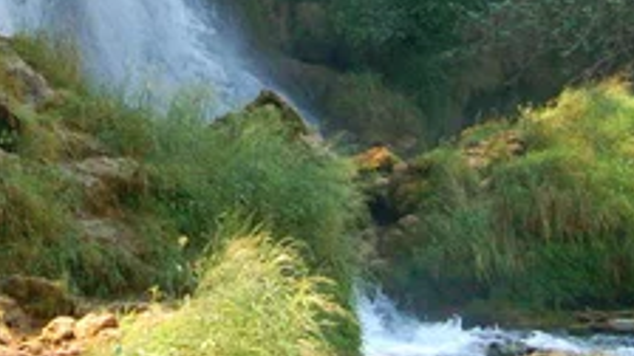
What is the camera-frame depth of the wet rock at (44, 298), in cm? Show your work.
Edge pixels: (3, 291), (76, 303)
Actual size parallel to the image plane ≈ 37.3 cm
Size in pixels = √((76 - 3)² + (303 - 291)²) = 74 px
Focal length ≈ 1510 px
Distance from the camera = focal length × actual size / size in pixels = 1510 × 37.3 / 74 = 761.1 cm
